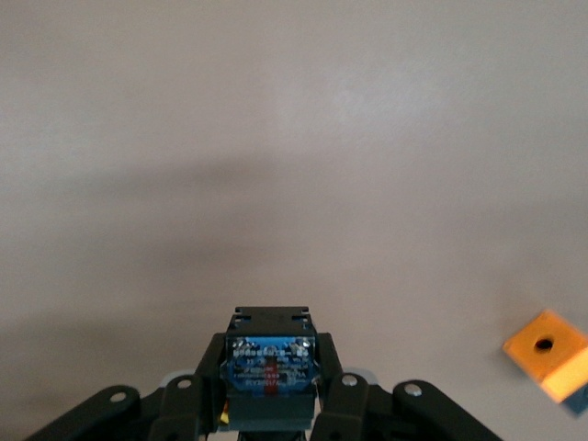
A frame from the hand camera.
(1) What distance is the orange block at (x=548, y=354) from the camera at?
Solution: It's 40.5 cm away.
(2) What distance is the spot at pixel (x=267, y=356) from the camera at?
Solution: It's 13.4 cm away.
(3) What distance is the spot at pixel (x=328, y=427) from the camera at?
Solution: It's 8.7 cm away.
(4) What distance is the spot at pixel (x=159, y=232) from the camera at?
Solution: It's 42.5 cm away.
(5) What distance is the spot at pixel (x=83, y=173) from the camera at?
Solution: It's 40.8 cm away.
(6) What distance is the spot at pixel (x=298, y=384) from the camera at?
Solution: It's 13.4 cm away.
